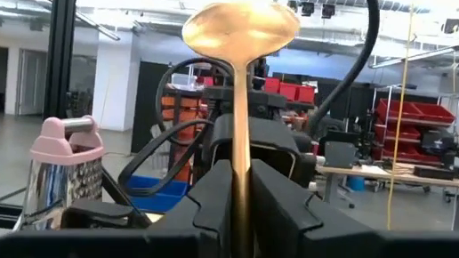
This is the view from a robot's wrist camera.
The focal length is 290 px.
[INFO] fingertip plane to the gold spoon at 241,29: 2.9 centimeters.
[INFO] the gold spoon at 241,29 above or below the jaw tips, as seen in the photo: Above.
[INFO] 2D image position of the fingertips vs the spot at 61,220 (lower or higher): Higher.
